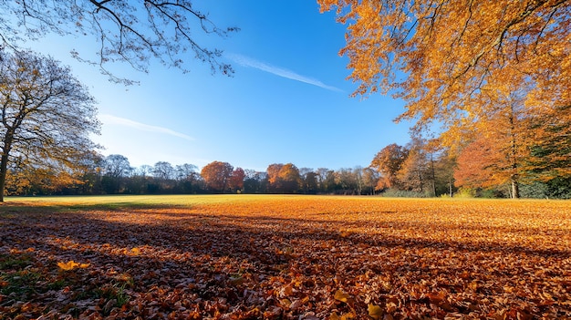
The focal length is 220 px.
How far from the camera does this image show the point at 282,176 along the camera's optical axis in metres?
71.4

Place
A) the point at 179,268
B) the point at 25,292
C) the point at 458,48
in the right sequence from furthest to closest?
the point at 458,48
the point at 179,268
the point at 25,292

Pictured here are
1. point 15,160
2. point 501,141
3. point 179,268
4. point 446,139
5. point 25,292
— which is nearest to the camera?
point 25,292

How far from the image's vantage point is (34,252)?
13.7ft

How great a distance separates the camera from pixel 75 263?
3.45 metres

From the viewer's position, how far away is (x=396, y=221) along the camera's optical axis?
27.3 feet

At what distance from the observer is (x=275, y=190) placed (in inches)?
2736

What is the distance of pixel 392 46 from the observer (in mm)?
6375

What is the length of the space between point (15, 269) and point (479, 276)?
268 inches

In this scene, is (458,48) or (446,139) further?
(446,139)

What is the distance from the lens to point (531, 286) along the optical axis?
9.18 ft

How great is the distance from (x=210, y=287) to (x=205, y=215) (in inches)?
332

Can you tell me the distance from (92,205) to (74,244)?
14518 mm

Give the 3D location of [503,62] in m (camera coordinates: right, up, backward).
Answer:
(6.04, 2.71, -6.11)

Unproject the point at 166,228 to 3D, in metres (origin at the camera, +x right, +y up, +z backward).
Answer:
(-3.92, -2.25, -7.25)

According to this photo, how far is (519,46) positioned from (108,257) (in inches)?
429

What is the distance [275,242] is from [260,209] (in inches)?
341

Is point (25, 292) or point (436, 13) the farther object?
point (436, 13)

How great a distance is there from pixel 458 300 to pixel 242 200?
23.0 m

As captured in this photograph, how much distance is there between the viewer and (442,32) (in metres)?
5.85

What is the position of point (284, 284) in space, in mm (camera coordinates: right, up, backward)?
(-19, -1708, -3012)

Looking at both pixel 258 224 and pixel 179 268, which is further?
pixel 258 224

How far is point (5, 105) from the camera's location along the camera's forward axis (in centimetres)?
1395
